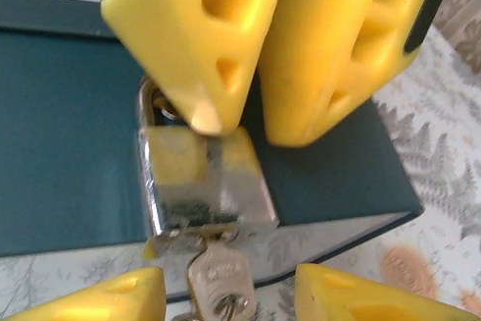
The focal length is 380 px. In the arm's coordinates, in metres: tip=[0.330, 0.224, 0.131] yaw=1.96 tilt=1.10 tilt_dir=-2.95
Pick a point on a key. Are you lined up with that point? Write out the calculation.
Key: at (219, 275)
Going straight down, the gripper lands at: (231, 284)
Error right in the picture ≈ -0.005 m
Error up in the picture ≈ 0.000 m
Picture right, in the arm's axes = (cos(yaw), sin(yaw)) = (cos(1.96), sin(1.96)) = (-0.379, 0.925)
Picture up, in the arm's axes = (-sin(yaw), cos(yaw)) = (-0.925, -0.379)
Move = error right × picture right + error up × picture up = -0.005 × (-0.379, 0.925) + 0.000 × (-0.925, -0.379) = (0.002, -0.005) m
Goal = tip + move = (0.330, 0.224) + (0.002, -0.005) = (0.332, 0.219) m
Distance to move = √(0.002² + (-0.005)²) = 0.005 m
Lined up (within 0.02 m)? 0.005 < 0.02, so yes
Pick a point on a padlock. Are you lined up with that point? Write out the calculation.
Padlock: at (205, 187)
Going straight down, the gripper lands at: (231, 284)
Error right in the picture ≈ -0.012 m
Error up in the picture ≈ 0.016 m
Picture right, in the arm's axes = (cos(yaw), sin(yaw)) = (cos(1.96), sin(1.96)) = (-0.379, 0.925)
Picture up, in the arm's axes = (-sin(yaw), cos(yaw)) = (-0.925, -0.379)
Move = error right × picture right + error up × picture up = -0.012 × (-0.379, 0.925) + 0.016 × (-0.925, -0.379) = (-0.010, -0.017) m
Goal = tip + move = (0.330, 0.224) + (-0.010, -0.017) = (0.320, 0.207) m
Distance to move = √((-0.010)² + (-0.017)²) = 0.01972 m
Lined up (within 0.02 m)? 0.01972 < 0.02, so yes
